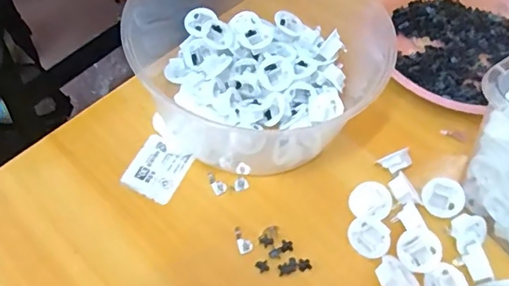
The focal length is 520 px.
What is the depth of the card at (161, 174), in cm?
46.6
